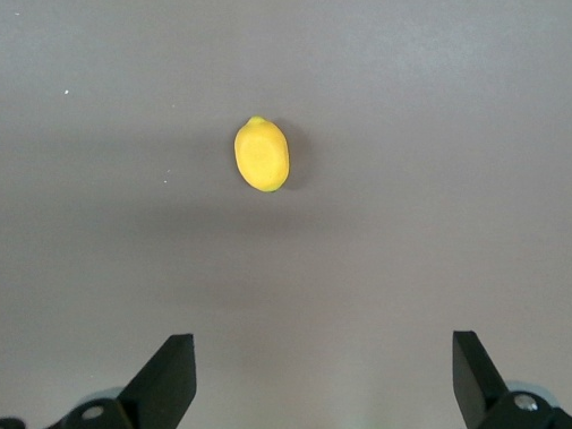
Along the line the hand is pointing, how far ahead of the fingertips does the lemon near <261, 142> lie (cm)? 35 centimetres.
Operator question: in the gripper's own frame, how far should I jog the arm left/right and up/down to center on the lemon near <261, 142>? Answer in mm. Left: 91 millimetres, then up: 64 millimetres.
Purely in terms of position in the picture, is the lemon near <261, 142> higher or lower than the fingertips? Higher.
